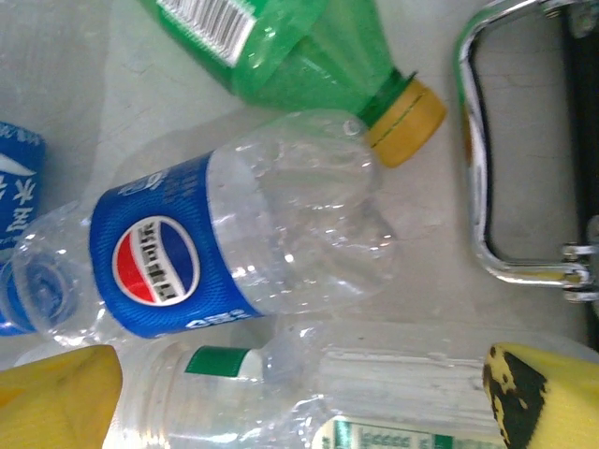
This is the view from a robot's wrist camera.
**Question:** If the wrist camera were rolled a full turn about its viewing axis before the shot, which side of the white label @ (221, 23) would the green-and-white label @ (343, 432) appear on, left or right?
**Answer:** Right

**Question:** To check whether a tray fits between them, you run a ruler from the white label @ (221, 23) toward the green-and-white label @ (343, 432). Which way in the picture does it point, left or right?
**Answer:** Right

